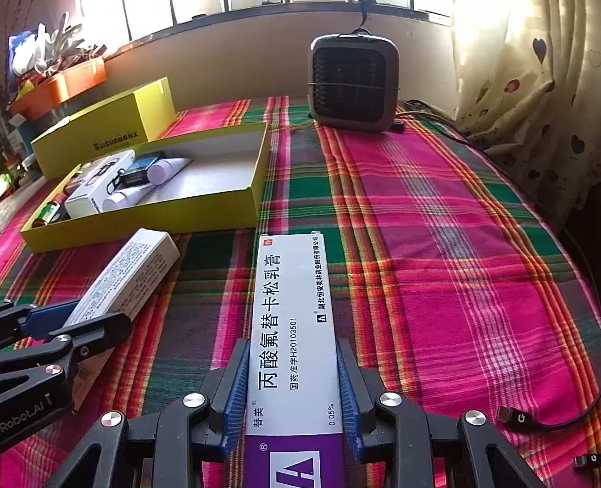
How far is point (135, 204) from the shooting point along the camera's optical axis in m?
0.243

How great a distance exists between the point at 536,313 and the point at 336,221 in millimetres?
163

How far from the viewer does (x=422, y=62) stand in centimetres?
51.3

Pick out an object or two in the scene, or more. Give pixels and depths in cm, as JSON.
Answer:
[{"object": "bench", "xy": [459, 279], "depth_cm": 16.5}]

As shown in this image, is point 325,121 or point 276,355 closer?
point 276,355

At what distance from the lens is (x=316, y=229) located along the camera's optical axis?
0.206 metres

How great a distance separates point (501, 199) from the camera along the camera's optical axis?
236 millimetres

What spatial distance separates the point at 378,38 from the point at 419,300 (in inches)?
12.17

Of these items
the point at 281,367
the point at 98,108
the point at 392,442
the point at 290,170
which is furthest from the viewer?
the point at 98,108

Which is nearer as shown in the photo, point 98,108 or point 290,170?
point 290,170

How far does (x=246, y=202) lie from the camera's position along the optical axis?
19.5 cm

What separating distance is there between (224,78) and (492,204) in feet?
2.046

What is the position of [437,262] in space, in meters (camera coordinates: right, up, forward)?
(0.093, -0.011, 0.177)

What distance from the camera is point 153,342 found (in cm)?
14.3

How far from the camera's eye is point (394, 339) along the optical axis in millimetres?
139

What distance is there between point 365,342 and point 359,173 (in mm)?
176

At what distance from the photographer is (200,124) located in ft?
1.419

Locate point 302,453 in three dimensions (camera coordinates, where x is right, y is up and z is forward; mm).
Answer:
(1, -71, 77)
